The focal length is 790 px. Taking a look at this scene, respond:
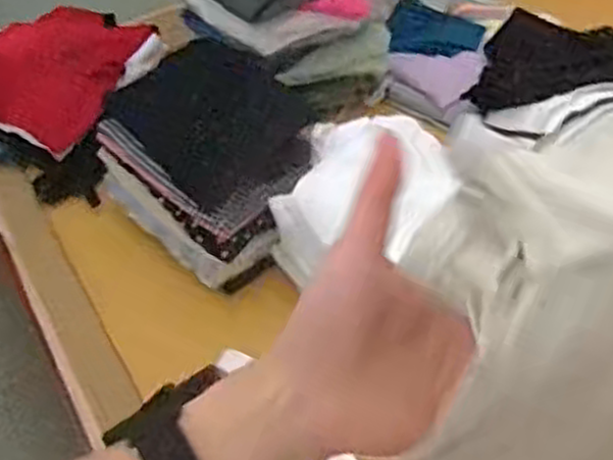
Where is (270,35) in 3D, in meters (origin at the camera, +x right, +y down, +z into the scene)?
(-0.058, -0.311, 1.241)

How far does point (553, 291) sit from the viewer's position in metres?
0.273

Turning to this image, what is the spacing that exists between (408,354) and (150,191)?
0.815 meters

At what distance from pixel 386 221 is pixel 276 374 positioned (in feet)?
0.264

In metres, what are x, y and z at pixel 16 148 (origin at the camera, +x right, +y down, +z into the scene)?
(-0.469, -0.132, 1.221)

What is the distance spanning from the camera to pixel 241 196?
3.440 feet

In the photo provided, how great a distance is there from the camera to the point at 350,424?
0.346 m

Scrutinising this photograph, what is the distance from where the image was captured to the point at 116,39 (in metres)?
1.405

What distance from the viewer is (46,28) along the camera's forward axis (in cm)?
138.1

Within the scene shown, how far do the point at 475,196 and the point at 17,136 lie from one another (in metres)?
1.073

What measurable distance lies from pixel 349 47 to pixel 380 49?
0.067m

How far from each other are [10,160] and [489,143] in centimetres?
107.6

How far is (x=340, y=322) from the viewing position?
0.339 metres

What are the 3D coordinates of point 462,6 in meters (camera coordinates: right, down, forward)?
(0.290, -0.427, 1.532)

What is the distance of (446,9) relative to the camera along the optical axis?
152.9 centimetres

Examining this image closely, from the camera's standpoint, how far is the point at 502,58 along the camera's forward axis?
143.0cm

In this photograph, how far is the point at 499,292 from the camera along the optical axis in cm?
28.0

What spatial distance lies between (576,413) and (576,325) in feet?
0.112
